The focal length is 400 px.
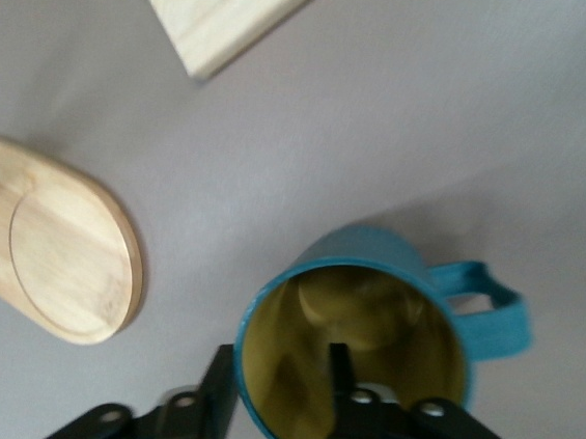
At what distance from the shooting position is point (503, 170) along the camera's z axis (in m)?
0.195

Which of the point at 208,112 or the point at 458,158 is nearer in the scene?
the point at 458,158

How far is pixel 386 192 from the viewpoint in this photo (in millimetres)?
220

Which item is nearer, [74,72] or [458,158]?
[458,158]

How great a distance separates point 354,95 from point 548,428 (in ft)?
0.694

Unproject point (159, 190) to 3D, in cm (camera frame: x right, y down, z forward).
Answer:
(-9.1, -2.0, 27.6)

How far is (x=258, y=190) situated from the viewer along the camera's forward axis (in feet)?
0.815

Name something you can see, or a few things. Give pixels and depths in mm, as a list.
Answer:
- dark teal ribbed cup (374, 343): 221 mm

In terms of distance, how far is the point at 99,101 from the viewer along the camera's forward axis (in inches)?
10.97

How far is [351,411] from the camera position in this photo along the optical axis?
109mm

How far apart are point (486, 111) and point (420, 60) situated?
1.64 inches

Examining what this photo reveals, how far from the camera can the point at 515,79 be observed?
0.185m

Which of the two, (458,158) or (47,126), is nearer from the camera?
(458,158)

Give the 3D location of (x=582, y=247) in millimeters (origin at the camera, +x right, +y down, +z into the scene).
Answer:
(142, 14, 189)

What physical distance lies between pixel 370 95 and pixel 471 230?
0.089 meters

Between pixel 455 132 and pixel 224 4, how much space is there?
138 millimetres

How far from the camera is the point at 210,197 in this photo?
0.861 ft

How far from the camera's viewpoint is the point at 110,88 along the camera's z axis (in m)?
0.273
